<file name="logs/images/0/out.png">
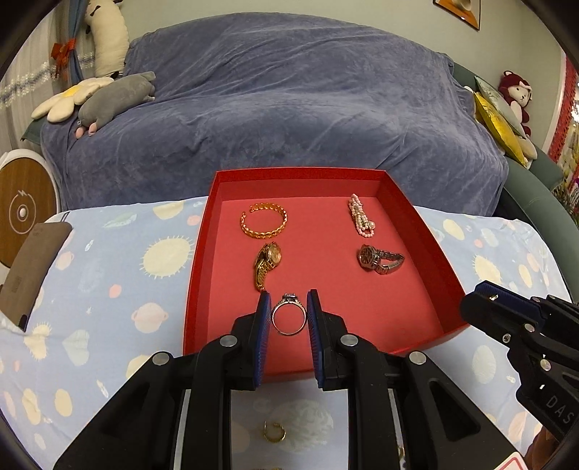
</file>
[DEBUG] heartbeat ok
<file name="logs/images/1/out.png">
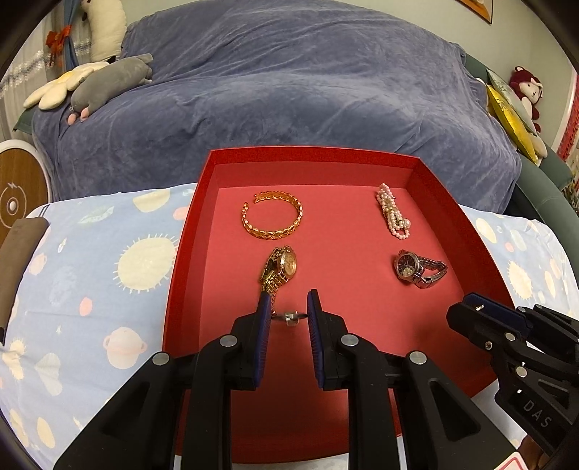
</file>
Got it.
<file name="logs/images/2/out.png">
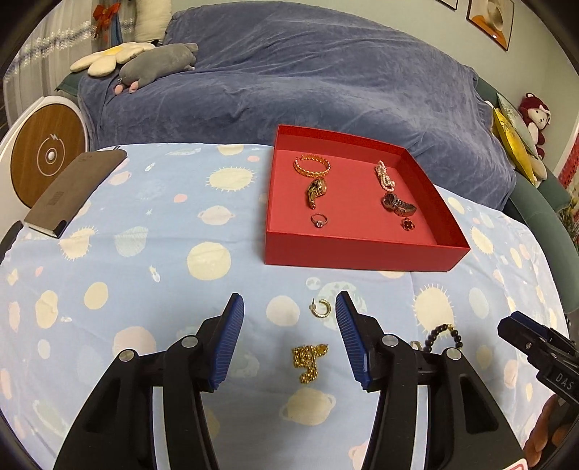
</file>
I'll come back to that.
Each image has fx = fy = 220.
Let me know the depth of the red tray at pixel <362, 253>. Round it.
Approximately 21 centimeters
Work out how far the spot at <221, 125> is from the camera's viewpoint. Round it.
Approximately 70 centimeters
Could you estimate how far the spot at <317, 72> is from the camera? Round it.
Approximately 83 centimeters
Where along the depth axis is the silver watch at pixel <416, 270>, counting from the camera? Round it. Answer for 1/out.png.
Approximately 16 centimeters
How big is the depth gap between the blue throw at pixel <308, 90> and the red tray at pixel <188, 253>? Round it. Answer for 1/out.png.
Approximately 41 centimeters
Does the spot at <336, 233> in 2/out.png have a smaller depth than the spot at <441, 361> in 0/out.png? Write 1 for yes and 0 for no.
0
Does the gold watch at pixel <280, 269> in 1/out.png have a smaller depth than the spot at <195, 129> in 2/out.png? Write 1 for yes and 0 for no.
1
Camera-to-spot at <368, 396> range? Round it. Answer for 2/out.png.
Approximately 15 centimeters
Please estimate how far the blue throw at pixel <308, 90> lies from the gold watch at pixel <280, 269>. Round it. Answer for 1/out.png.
Approximately 60 centimeters
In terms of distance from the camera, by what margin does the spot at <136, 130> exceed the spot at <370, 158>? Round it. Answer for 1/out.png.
Approximately 29 centimeters
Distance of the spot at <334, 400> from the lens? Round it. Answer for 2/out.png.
Approximately 15 centimeters
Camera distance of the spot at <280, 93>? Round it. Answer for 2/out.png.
Approximately 66 centimeters
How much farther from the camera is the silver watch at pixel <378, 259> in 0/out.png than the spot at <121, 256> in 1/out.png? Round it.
6 centimeters
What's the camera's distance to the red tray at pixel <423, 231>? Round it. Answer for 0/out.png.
Approximately 22 centimeters
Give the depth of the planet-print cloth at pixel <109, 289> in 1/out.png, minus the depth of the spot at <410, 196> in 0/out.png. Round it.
-59 centimeters
